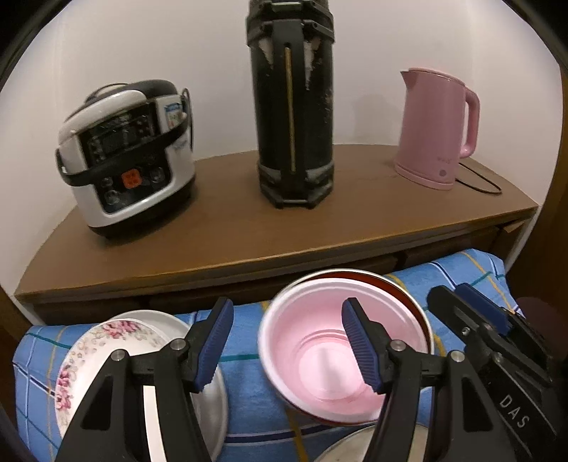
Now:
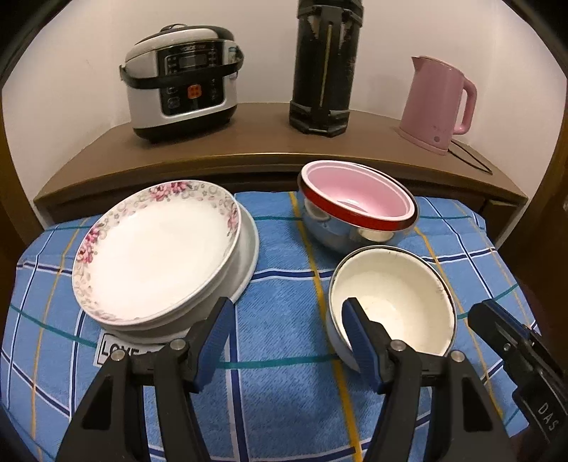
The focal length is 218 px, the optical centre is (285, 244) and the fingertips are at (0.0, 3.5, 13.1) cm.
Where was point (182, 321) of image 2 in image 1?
out of view
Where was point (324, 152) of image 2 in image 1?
[302, 246]
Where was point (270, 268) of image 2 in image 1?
[243, 432]
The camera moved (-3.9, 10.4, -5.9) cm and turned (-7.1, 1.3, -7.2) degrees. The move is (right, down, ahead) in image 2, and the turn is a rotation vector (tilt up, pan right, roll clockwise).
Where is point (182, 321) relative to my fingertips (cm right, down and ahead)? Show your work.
Match in image 1: out of view, so can't triangulate
Depth ~ 14.3 cm
Right of the camera ~ -7.7 cm
Down from the camera ~ 5.8 cm
Offset = (right, down, depth) - fingertips = (-7.7, 5.8, 14.3) - (0.0, 3.5, 13.1) = (-7.7, 2.3, 1.2) cm
Is that point where the fingertips would close? no
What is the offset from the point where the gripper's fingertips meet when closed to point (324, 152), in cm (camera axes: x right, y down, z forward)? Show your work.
Match in image 1: (302, 246)
Lens distortion: too large to triangulate
Depth ~ 28.5 cm
Right of the camera ~ 5.5 cm
Down from the camera ~ -12.9 cm
Offset = (right, down, depth) - fingertips = (5.5, -12.9, 28.5) - (0.0, 3.5, 13.1) = (5.5, -16.4, 15.4) cm
Is that point where the fingertips would close? no
